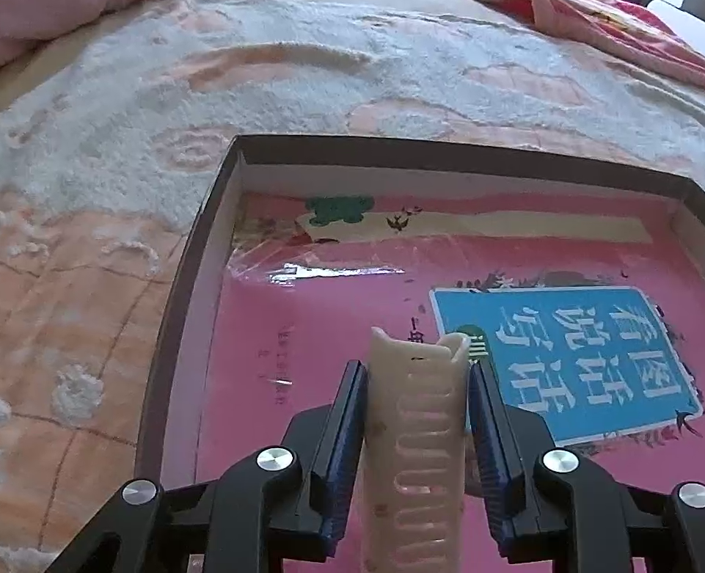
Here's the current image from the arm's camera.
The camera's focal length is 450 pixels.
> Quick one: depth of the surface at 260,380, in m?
about 0.164 m
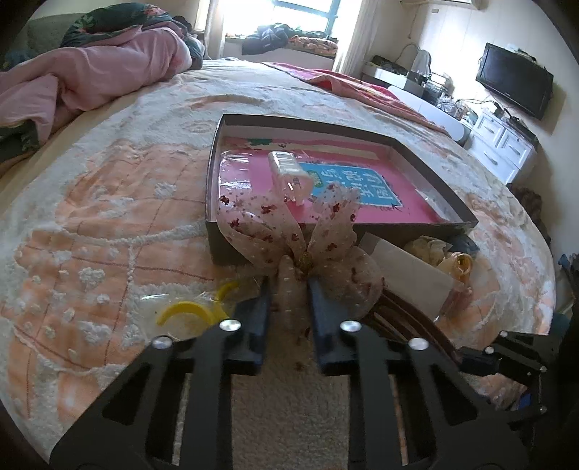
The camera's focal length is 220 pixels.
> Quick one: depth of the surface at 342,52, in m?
about 2.045 m
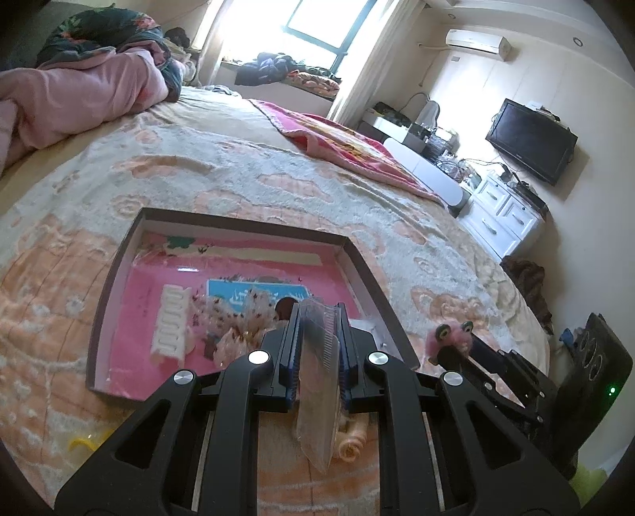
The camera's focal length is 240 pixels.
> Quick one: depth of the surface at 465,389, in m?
about 0.057 m
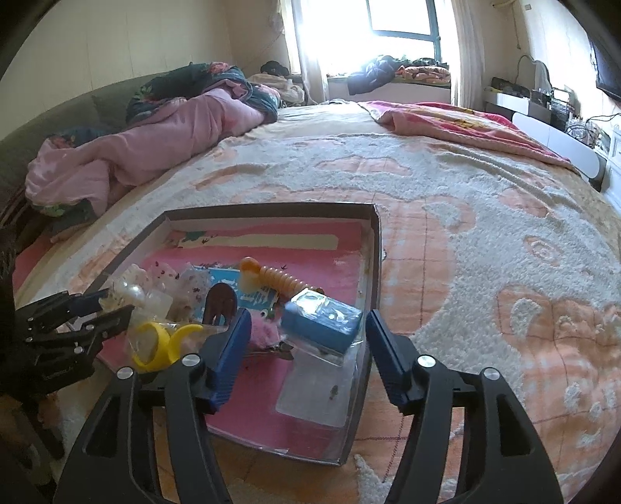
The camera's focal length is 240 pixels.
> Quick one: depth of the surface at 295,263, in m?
about 0.232 m
